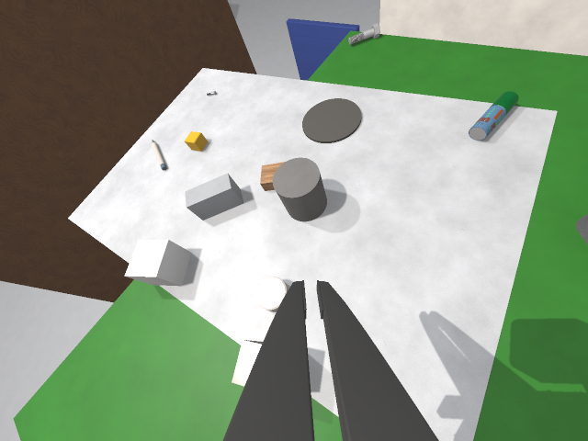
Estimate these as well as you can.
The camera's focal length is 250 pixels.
* **the coaster at pixel (332, 120) left or right of hand:** right
* **the cube at pixel (158, 263) left or right of hand:** left
* **the cylinder at pixel (271, 293) left or right of hand:** left
